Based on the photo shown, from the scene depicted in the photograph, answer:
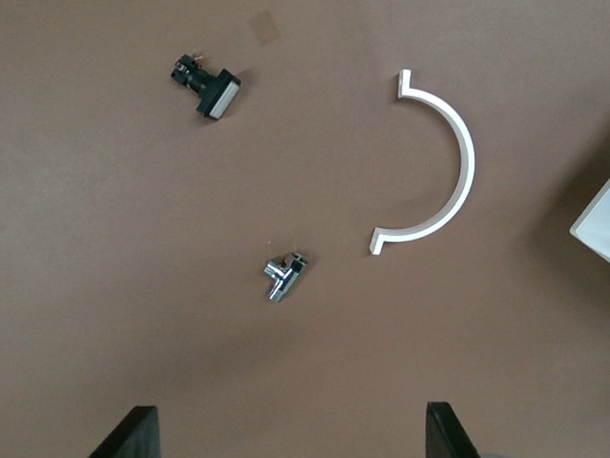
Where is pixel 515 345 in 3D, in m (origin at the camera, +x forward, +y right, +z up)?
(0.530, 0.255, -0.140)

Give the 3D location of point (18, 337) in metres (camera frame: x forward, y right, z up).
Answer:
(0.536, -0.335, -0.127)

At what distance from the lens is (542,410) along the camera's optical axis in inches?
21.52

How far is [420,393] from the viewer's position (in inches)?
21.41

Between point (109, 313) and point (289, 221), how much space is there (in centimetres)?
23.6

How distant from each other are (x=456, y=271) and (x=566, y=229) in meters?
0.134

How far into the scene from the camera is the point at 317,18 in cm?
46.5

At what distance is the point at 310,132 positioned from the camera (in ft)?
1.599

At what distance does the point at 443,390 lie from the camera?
543 millimetres

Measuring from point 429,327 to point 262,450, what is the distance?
0.854 ft

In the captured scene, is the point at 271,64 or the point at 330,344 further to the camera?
the point at 330,344

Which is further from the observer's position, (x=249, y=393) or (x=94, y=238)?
(x=249, y=393)

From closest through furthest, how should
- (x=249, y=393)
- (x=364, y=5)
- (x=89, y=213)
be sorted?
(x=364, y=5) → (x=89, y=213) → (x=249, y=393)

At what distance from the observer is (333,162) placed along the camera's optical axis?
0.493m

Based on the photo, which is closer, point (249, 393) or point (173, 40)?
point (173, 40)

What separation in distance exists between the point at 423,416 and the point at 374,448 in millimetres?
75

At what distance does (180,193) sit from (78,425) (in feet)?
1.049

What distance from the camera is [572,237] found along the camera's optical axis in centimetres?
50.5

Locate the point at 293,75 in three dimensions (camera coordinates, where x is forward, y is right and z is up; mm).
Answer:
(476, -11, 160)

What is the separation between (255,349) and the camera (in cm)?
53.5

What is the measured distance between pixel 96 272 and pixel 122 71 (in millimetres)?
221

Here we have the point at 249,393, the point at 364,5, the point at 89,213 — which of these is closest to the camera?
the point at 364,5

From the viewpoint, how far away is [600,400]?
1.780 ft
